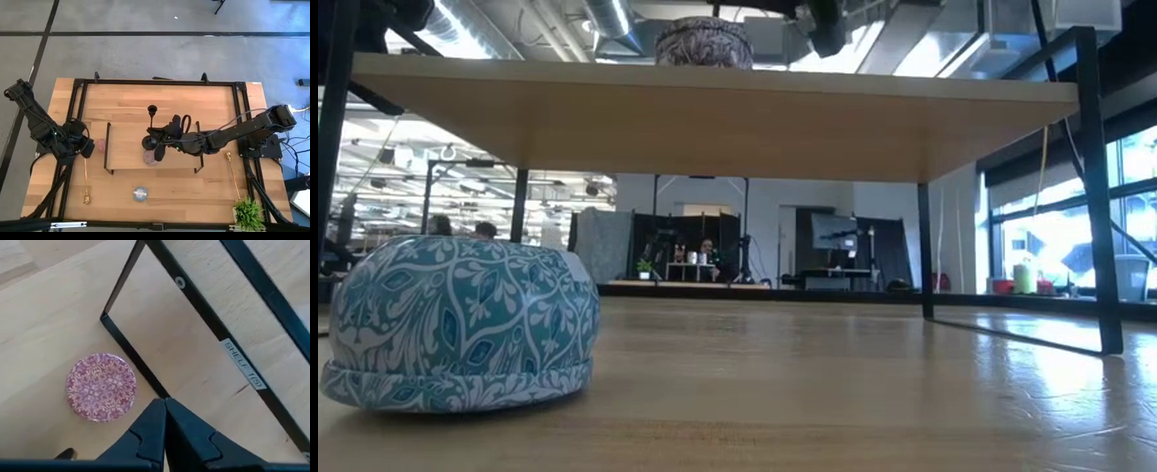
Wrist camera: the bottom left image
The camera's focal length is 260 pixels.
Operator: Looking at the pink round seen at (102,387), how wide is it?
Robot: Maybe 6.0cm.
